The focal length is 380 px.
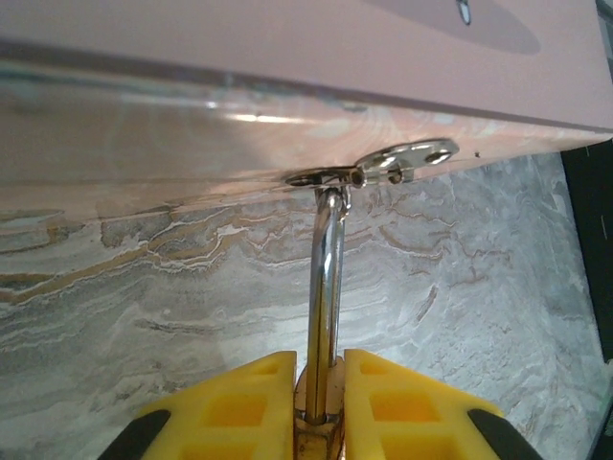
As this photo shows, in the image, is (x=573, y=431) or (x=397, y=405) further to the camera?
(x=573, y=431)

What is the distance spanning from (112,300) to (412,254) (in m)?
0.136

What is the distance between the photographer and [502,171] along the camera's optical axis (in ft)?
0.891

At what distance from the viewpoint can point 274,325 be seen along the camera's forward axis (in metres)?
0.132

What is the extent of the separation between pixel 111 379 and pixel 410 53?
0.103m

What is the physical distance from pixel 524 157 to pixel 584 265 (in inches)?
5.96

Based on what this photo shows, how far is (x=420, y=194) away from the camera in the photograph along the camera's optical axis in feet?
0.655

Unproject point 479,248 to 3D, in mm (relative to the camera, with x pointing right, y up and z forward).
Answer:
(105, -11, 234)

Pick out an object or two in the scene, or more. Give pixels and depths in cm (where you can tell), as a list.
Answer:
- padlock (326, 268): 7.2 cm
- pink tin (144, 134)

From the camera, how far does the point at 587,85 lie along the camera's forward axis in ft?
0.359

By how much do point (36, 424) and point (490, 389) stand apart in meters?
0.224

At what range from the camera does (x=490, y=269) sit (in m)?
0.240

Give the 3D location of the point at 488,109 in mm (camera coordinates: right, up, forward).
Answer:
(30, 20, 63)

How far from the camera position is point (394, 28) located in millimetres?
48

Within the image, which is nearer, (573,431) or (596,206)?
(573,431)

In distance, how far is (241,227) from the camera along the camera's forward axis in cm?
12.8

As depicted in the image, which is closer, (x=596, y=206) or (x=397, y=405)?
(x=397, y=405)

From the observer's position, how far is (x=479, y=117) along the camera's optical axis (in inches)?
2.38
